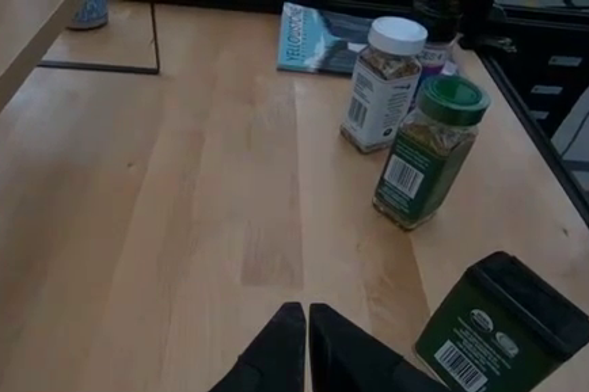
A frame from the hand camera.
1. L/R offset to the dark green pepper tin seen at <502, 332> from the tips?
The left-right offset of the dark green pepper tin with respect to the end effector is 104 millimetres to the right.
2. what in-plane offset gets the end effector aligned with the green-lidded jar seen at <426, 149> in the wrist cam view
In the plane perpendicular to the gripper's axis, the tool must move to align with the green-lidded jar seen at <426, 149> by 97 millimetres to the right and 16 millimetres up.
3. How much space is there between your fingertips and the white-lidded jar seen at <380, 82>?
From the fingertips, the distance to the white-lidded jar seen at <380, 82> comes to 307 millimetres.
4. What forward distance along the gripper's pointing direction separates the fingertips from the green-lidded jar seen at <426, 149>?
Projected onto the approach axis, the distance from the fingertips to the green-lidded jar seen at <426, 149> comes to 206 millimetres.
5. How far past the fingertips, in the pointing direction, is the dark green pepper tin?
The approach-axis offset between the TCP and the dark green pepper tin is 90 millimetres.
